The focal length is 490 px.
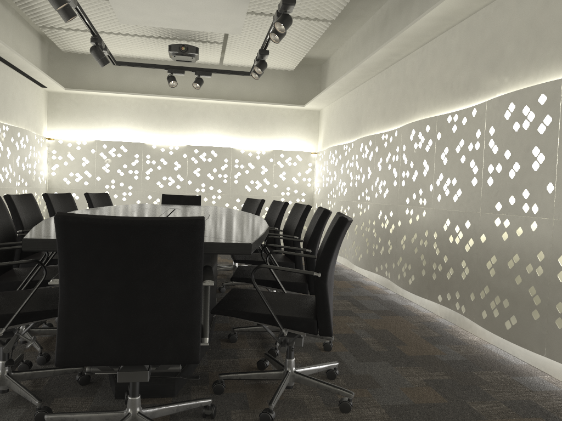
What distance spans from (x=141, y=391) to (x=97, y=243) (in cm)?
83

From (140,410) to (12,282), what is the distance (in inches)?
41.4

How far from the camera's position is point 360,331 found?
2963 millimetres

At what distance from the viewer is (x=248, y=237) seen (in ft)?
6.15

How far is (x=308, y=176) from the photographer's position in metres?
6.93

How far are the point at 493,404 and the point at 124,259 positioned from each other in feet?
5.19

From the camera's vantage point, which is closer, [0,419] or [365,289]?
[0,419]

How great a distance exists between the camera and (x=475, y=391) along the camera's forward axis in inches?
83.1

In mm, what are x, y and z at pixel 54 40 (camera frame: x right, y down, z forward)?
(-2643, -1989, 5681)

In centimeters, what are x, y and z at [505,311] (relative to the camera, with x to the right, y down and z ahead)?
(119, 53, 257)

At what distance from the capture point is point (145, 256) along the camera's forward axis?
54.9 inches

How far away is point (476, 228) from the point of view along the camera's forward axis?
2888 millimetres

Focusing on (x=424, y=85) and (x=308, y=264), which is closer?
(x=308, y=264)

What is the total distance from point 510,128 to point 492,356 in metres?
1.22

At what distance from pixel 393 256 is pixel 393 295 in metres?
0.33

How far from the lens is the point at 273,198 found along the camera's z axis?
686 centimetres

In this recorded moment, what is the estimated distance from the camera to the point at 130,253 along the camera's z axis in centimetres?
138

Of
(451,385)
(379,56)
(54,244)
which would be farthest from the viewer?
(379,56)

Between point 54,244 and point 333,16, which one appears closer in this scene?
point 54,244

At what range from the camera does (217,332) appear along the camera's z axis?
2828mm

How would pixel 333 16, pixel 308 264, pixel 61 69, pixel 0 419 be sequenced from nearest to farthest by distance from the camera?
pixel 0 419, pixel 308 264, pixel 333 16, pixel 61 69

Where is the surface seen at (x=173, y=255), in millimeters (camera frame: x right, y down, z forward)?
(-313, 130, 1418)

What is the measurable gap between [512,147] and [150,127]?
16.9 ft
